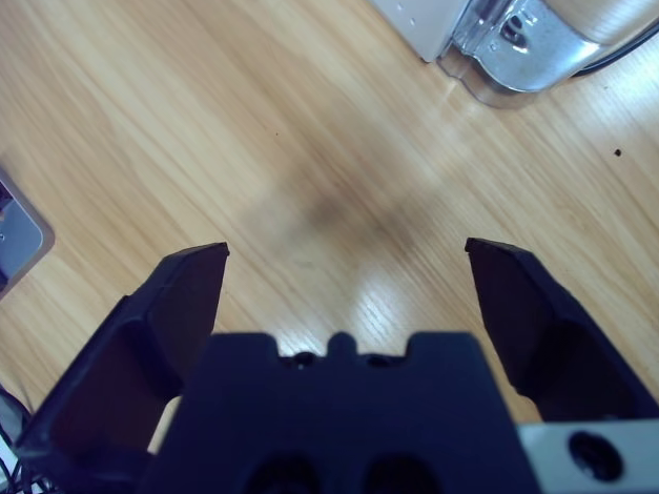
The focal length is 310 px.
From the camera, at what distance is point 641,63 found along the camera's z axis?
0.685 ft

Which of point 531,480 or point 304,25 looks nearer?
point 531,480

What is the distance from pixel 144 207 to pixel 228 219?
5.7cm

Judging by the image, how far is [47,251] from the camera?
21.9 centimetres

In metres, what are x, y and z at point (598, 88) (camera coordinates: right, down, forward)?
(0.187, -0.110, 0.210)

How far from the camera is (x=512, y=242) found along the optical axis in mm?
213

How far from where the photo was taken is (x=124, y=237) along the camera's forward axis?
0.218 meters

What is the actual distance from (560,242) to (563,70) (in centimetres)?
10.8

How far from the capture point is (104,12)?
21.9 centimetres

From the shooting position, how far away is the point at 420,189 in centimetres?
21.4

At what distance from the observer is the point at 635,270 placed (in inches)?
8.26

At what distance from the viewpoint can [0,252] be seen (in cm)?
21.2

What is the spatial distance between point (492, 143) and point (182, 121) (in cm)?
21.1

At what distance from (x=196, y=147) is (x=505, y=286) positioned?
8.09 inches

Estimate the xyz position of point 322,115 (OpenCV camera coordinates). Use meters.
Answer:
(-0.005, -0.089, 0.215)

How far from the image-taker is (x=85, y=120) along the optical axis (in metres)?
0.219

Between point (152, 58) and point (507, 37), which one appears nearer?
point (507, 37)

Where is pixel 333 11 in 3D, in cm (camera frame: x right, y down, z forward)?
(0.3, -15.8, 21.5)

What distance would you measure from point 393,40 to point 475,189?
115mm

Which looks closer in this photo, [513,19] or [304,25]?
[513,19]

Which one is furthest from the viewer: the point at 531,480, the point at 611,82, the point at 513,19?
the point at 611,82

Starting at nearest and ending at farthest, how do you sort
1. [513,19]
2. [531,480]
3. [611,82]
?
[531,480] < [513,19] < [611,82]

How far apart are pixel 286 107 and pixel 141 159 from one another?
104 mm
